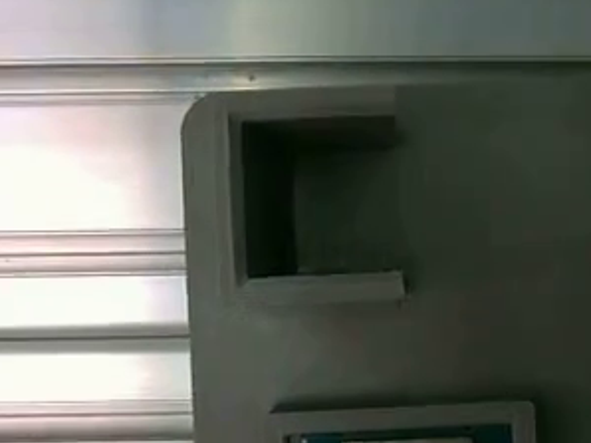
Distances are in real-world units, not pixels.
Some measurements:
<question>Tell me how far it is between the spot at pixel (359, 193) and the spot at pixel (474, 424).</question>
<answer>Roughly 5.7 cm.</answer>
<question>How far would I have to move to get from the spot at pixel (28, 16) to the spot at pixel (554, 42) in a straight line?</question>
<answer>Roughly 12.3 cm.</answer>
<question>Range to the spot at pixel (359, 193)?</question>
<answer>Roughly 17.9 cm.</answer>
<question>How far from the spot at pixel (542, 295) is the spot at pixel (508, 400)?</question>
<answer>Roughly 2.5 cm.</answer>
